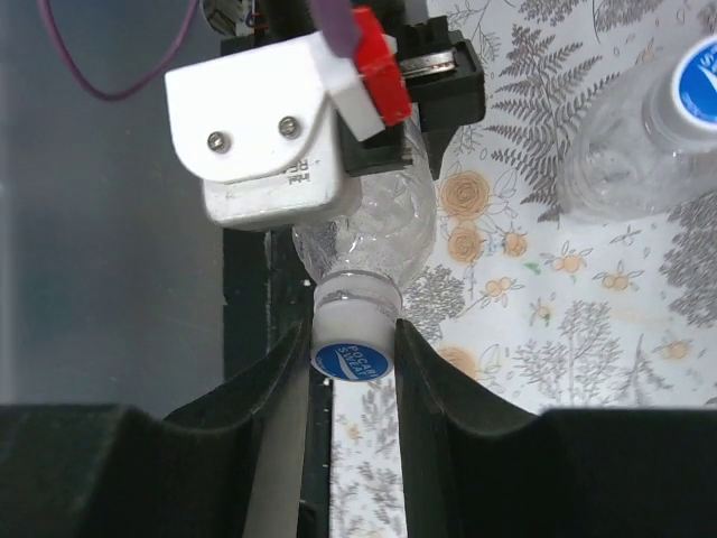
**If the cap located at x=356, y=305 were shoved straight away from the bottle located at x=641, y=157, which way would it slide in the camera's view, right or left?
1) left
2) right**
1)

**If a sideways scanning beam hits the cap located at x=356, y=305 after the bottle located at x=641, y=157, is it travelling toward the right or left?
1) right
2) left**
2)

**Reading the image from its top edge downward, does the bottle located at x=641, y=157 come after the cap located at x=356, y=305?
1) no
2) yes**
1)

